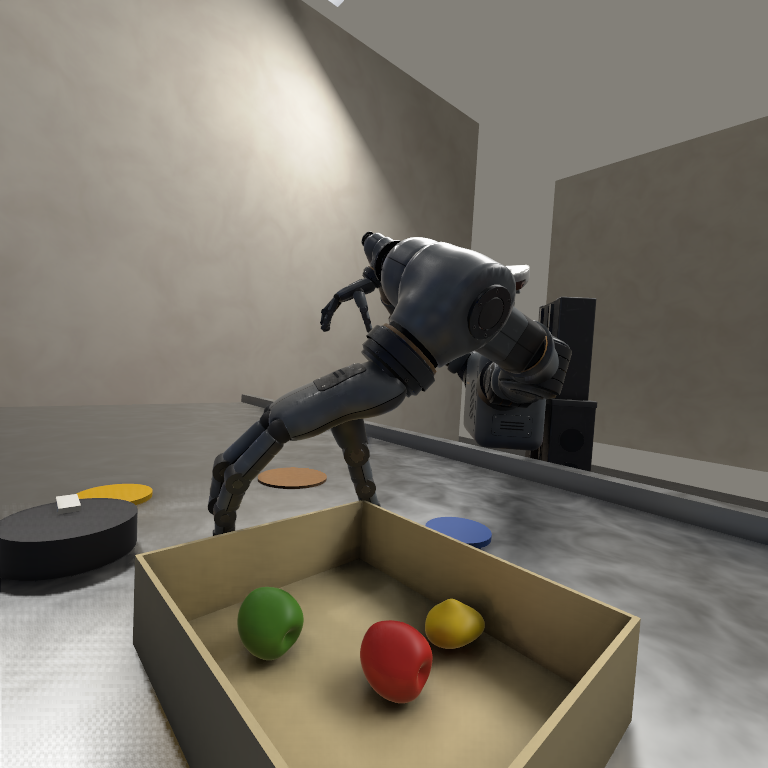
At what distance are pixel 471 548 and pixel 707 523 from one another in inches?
15.77

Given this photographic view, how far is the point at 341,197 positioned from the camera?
13.444 feet

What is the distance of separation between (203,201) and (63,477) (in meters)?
3.281

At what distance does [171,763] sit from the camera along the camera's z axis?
0.180m

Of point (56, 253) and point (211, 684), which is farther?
point (56, 253)

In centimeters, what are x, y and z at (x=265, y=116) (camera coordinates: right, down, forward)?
(-101.3, -228.7, 354.1)

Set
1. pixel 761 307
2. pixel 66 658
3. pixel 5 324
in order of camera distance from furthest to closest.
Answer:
pixel 761 307 → pixel 5 324 → pixel 66 658

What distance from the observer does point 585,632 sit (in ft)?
0.753

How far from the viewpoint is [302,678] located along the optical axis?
0.228m

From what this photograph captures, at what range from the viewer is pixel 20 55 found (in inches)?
99.46

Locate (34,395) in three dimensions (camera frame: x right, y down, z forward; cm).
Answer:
(-226.7, 7.5, 268.7)

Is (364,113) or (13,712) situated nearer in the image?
(13,712)

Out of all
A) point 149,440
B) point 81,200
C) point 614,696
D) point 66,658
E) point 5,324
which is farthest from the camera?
point 81,200

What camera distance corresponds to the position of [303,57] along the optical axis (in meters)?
3.727

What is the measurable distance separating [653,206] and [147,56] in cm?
614.4

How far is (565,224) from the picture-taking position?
6728mm

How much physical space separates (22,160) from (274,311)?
1859mm

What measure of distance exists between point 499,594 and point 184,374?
11.264 feet

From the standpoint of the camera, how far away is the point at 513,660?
0.824 feet

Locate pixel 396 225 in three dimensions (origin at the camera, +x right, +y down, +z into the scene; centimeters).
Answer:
(13.9, -175.7, 459.1)

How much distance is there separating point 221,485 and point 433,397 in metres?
4.942

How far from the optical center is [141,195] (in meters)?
2.992

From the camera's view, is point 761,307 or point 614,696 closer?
point 614,696
